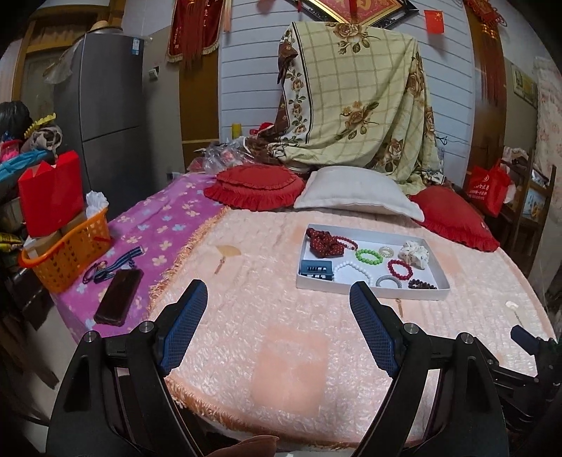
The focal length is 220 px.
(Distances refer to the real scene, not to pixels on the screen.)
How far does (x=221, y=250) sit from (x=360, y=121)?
99.5cm

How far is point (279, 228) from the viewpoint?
59.5 centimetres

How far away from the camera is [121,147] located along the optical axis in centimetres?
106.2

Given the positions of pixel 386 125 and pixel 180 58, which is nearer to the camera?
pixel 386 125

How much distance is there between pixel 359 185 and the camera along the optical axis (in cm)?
65.4

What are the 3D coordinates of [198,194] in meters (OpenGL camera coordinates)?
(-0.314, 0.142, -0.810)

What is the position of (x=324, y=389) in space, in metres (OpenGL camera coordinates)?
(0.063, -0.215, -0.229)

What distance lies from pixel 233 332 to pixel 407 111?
1.258 meters

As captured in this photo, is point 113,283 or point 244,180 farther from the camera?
point 244,180

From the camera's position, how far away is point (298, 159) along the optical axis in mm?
1036

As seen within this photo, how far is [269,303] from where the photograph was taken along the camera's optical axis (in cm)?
37.1

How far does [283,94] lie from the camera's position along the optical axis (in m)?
1.010

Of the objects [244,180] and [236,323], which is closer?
[236,323]

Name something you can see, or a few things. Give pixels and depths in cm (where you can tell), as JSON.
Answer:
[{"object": "white scrunchie", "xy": [416, 254], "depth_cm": 43.3}, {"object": "dark red scrunchie", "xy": [325, 241], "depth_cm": 50.0}, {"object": "peach bedspread", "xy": [288, 352], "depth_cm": 28.5}, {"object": "purple blanket", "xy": [165, 225], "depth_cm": 60.9}, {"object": "phone", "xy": [119, 296], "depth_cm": 34.2}, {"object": "red bead bracelet", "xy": [400, 269]}]

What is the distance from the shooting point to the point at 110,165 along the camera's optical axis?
39.91 inches

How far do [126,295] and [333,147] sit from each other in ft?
3.653

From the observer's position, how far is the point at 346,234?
55.5cm

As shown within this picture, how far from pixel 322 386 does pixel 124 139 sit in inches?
62.61
